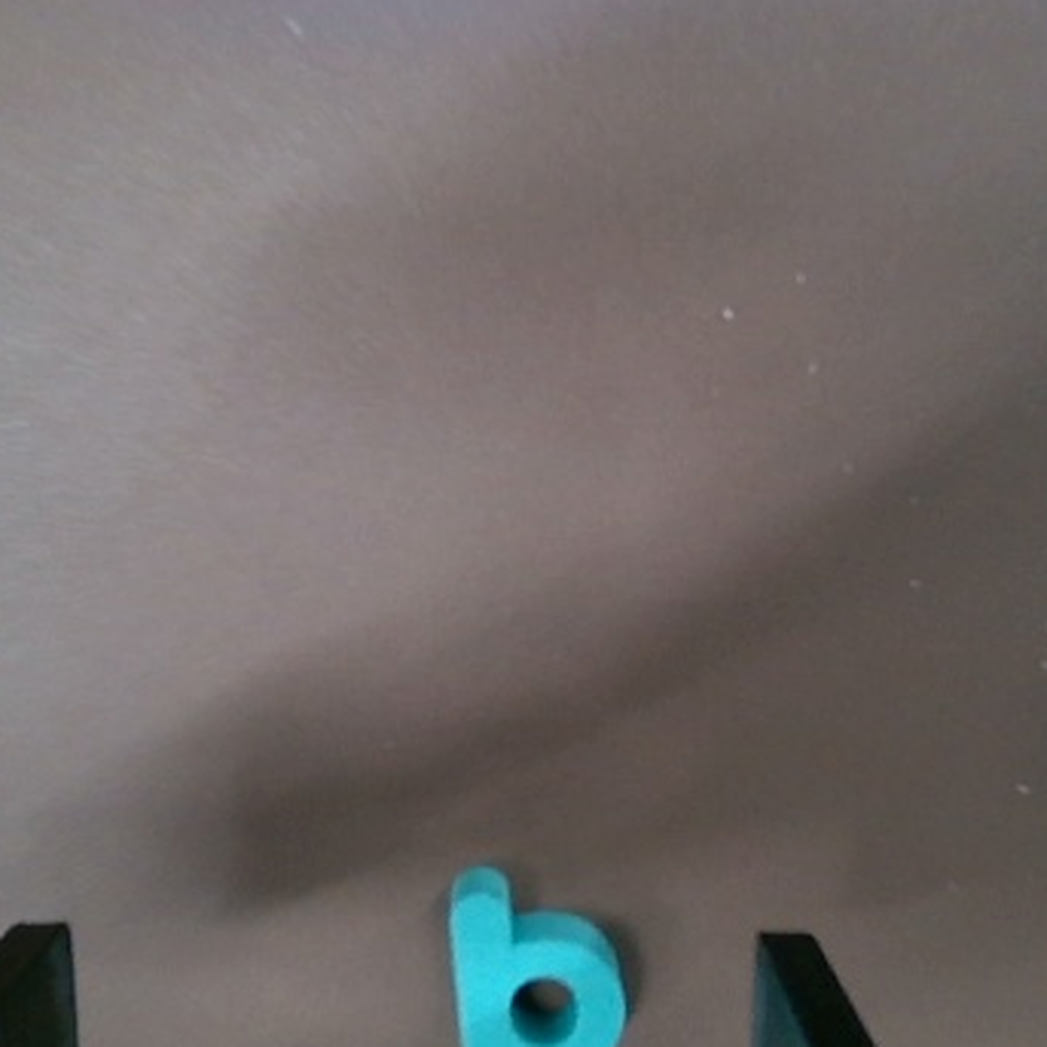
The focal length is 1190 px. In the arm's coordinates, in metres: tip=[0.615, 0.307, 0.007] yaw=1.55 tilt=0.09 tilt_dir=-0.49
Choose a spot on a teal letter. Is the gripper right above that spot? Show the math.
Teal letter: at (532, 1042)
Spot straight below the gripper: (433, 908)
Offset right in the picture ≈ 0.014 m
Offset up in the picture ≈ -0.018 m
Picture right, in the arm's axes = (cos(yaw), sin(yaw)) = (cos(1.55), sin(1.55)) = (0.021, 1.000)
Picture up, in the arm's axes = (-sin(yaw), cos(yaw)) = (-1.000, 0.021)
Move = offset right * picture right + offset up * picture up = 0.014 * (0.021, 1.000) + (-0.018) * (-1.000, 0.021) = (0.018, 0.014) m
Target = tip + move = (0.615, 0.307) + (0.018, 0.014) = (0.633, 0.321) m
Length of the move = sqrt(0.018^2 + 0.014^2) = 0.023 m
Lined up (within 0.02 m)? 0.023 >= 0.02, so no
